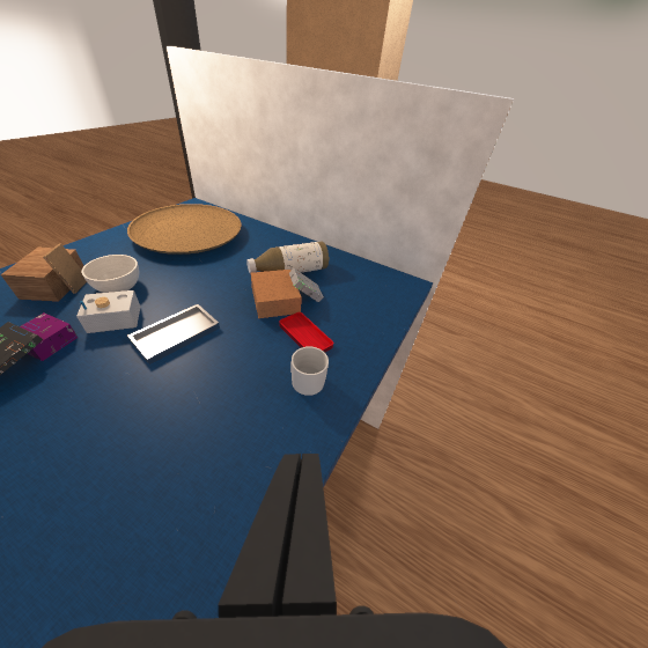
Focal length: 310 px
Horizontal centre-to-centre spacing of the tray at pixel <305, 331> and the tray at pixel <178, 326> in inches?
9.1
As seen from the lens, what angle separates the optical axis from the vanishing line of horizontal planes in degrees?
42
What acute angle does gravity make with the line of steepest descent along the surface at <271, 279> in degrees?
90
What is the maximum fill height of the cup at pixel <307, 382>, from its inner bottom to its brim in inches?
1.8
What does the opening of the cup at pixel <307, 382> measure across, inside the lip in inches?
2.0
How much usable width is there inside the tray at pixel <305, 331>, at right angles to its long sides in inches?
1.9
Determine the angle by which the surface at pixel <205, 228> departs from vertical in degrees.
90
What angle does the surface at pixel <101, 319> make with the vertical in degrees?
1
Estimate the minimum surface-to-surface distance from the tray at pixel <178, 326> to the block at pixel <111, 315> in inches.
1.1
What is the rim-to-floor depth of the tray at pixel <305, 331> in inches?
0.3
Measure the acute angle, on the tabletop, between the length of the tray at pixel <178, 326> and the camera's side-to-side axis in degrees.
47
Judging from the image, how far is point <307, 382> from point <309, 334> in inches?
5.5
